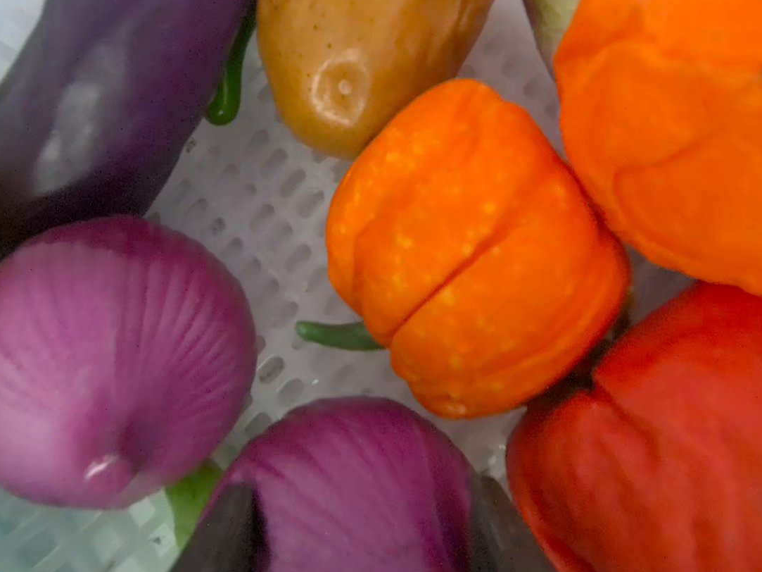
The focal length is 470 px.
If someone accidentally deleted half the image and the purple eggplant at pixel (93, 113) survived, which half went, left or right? right
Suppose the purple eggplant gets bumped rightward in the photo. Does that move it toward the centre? yes
